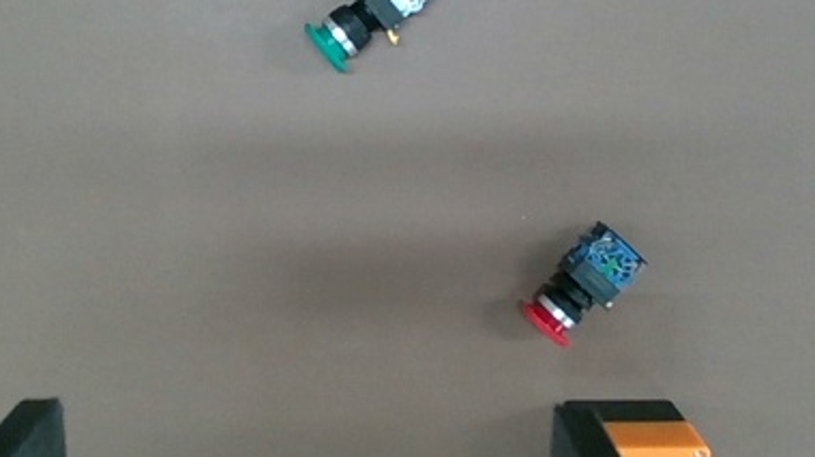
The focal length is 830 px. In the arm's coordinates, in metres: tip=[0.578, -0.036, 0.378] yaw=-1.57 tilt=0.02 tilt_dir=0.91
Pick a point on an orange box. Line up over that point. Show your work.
Orange box: at (644, 440)
Spot straight below the gripper: (355, 151)
Error right in the image: about 0.179 m
Error up in the image: about -0.181 m
Image right, in the arm's axes = (cos(yaw), sin(yaw)) = (cos(-1.57), sin(-1.57)) = (0.001, -1.000)
Image up, in the arm's axes = (-sin(yaw), cos(yaw)) = (1.000, 0.001)
Move = error right * image right + error up * image up = 0.179 * (0.001, -1.000) + (-0.181) * (1.000, 0.001) = (-0.181, -0.179) m
Target = tip + move = (0.578, -0.036) + (-0.181, -0.179) = (0.397, -0.215) m
Length of the move = sqrt((-0.181)^2 + (-0.179)^2) = 0.255 m
Lined up before moving (within 0.02 m)? 0.255 >= 0.02, so no
